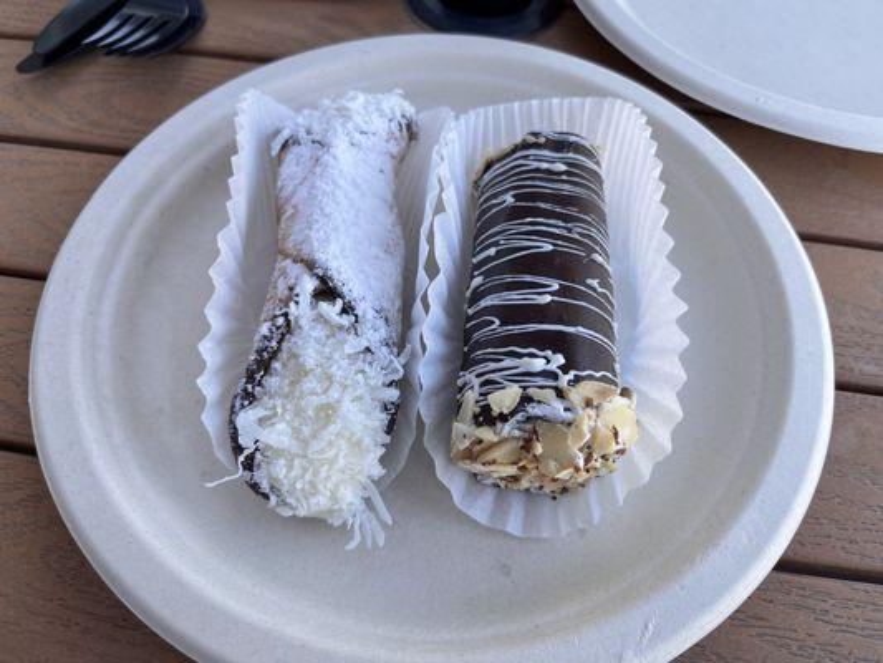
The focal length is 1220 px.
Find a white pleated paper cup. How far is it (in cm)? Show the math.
Pixel: (632, 287)
Opposite edges: (552, 536), (562, 101)
Apparent size = √((562 − 552)² + (536 − 101)²) = 435 px
True size ≈ 11.8 cm
Depth = focal length × true size ÷ apparent size = 1220 × 11.8 ÷ 435 = 33.1 cm
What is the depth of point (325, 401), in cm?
29.4
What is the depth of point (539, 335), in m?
0.303
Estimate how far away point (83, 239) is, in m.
0.338
